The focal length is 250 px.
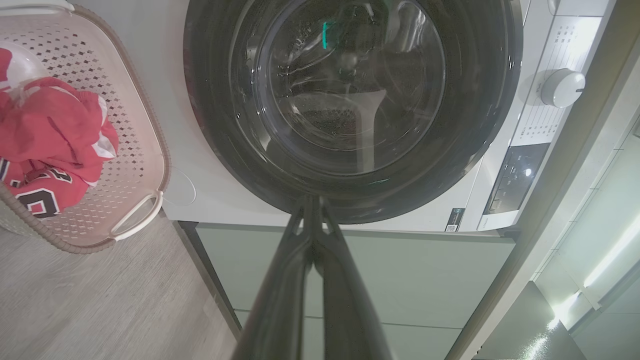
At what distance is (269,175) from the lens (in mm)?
472

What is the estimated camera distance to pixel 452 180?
420mm

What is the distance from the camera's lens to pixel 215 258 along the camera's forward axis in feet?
2.38

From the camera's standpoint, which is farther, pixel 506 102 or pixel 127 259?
pixel 127 259

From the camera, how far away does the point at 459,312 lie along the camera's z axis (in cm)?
72.8

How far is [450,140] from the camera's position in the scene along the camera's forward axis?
396 mm

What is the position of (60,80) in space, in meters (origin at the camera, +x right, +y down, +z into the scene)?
(-0.409, -0.173, 0.358)

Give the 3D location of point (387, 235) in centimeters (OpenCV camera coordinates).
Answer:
(16.2, 10.9, 59.6)

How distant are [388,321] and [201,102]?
2.730ft

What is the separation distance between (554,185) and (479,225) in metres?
0.16

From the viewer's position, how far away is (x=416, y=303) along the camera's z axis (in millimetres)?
732

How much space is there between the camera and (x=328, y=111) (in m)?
0.46

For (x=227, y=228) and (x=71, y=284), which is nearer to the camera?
(x=71, y=284)

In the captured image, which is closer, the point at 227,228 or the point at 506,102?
the point at 506,102

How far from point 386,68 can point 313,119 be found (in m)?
0.15

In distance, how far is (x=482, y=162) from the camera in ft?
1.47

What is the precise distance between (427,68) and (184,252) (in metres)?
0.81
